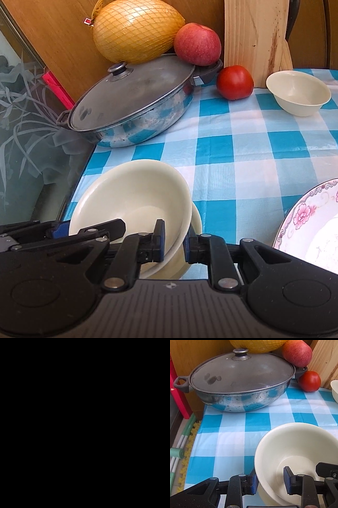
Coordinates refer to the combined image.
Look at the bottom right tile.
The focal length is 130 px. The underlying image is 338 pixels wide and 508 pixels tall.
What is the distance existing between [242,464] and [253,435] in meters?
0.07

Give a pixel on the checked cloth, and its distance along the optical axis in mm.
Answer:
[308,418], 298 mm

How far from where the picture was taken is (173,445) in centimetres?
64.1

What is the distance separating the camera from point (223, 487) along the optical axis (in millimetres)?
92

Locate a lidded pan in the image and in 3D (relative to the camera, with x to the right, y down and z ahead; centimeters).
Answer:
[241,381], at (-2.5, -8.2, 24.6)

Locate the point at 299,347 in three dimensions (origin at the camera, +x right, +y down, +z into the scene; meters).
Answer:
(0.104, -0.193, 0.276)

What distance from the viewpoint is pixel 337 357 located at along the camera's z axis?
0.31m

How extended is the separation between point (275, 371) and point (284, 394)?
0.10 m

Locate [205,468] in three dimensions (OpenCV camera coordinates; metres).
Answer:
(-0.091, 0.078, 0.223)

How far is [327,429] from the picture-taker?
274mm

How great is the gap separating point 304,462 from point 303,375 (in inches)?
10.77

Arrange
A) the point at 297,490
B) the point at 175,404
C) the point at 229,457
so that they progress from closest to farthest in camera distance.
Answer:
the point at 297,490
the point at 229,457
the point at 175,404

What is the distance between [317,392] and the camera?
0.38m

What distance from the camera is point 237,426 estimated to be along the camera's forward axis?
0.29 m

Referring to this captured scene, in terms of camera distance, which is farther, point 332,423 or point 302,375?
point 302,375

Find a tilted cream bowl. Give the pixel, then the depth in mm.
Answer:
(302, 450), 173 mm

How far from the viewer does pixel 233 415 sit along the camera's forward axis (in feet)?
1.02

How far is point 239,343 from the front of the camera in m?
0.28

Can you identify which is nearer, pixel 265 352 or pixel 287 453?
pixel 287 453

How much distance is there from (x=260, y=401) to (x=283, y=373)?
87 mm
